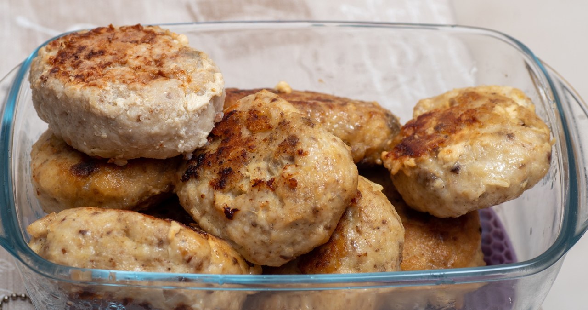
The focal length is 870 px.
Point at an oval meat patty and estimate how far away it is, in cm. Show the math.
Location: (131, 244)
Opposite edges: (27, 230), (258, 267)
Size in the image = √((258 − 27)² + (267 − 230)²) = 234 px
Physical size ≈ 8.0 cm
Depth = focal length × physical size ÷ size in the image = 870 × 8.0 ÷ 234 = 29.7 cm
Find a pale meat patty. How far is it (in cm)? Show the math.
Location: (126, 92)
Opposite edges: (29, 79), (222, 102)
Size in the image = √((222 − 29)² + (102 − 79)²) = 194 px
Physical size ≈ 7.2 cm
Depth = focal length × physical size ÷ size in the image = 870 × 7.2 ÷ 194 = 32.3 cm
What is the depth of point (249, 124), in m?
0.34
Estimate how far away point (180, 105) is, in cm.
31.5
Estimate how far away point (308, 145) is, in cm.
31.6
